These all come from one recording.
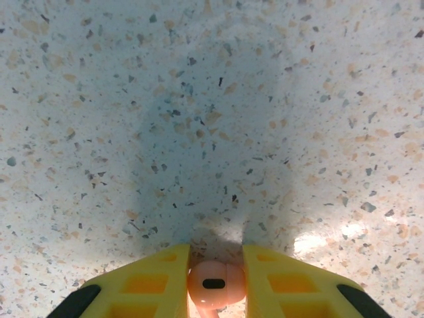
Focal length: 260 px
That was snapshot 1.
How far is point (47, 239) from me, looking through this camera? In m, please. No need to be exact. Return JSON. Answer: {"estimate_m": 0.10}
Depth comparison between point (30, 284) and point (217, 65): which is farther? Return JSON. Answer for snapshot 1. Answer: {"estimate": "point (30, 284)"}
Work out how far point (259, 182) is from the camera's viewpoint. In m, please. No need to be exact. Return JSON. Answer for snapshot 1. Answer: {"estimate_m": 0.09}
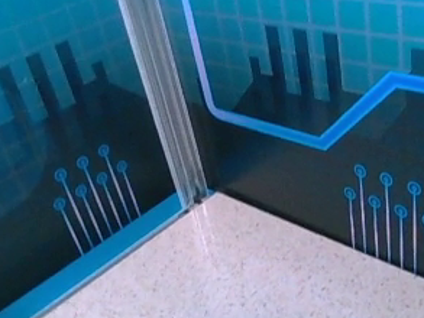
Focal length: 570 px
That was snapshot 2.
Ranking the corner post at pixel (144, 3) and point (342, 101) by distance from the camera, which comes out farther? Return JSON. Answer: {"estimate": "corner post at pixel (144, 3)"}
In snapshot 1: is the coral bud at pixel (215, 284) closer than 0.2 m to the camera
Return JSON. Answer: {"estimate": true}
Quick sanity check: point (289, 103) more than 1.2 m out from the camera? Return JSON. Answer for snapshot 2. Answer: {"estimate": false}
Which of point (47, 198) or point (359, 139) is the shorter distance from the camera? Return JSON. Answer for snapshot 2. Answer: {"estimate": "point (359, 139)"}
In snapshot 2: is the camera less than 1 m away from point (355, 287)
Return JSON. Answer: {"estimate": true}
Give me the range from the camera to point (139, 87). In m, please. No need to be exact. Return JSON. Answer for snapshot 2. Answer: {"estimate_m": 0.87}
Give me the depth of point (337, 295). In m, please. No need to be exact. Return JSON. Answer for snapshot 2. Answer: {"estimate_m": 0.68}
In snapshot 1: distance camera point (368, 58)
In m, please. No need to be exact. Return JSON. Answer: {"estimate_m": 0.07}
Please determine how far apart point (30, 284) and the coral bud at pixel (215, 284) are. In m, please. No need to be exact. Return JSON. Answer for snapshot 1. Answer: {"estimate_m": 0.08}
